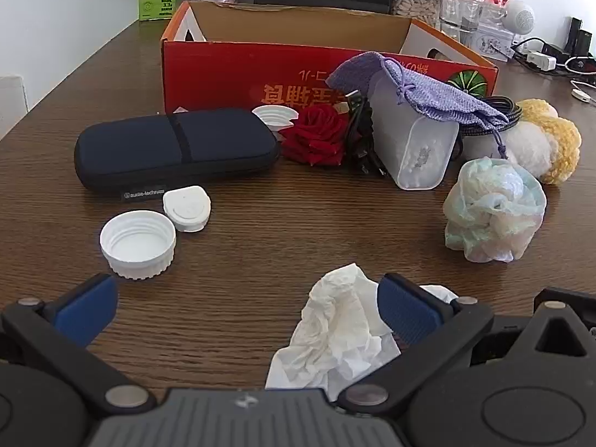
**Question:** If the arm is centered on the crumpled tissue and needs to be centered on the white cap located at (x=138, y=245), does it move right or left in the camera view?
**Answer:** left

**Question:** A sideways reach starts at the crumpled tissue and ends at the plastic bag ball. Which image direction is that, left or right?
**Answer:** right

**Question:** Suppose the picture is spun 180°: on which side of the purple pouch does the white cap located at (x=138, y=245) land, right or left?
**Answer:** right

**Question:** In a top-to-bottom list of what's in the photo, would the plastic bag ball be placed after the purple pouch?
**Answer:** yes

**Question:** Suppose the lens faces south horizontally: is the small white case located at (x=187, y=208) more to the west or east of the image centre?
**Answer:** east

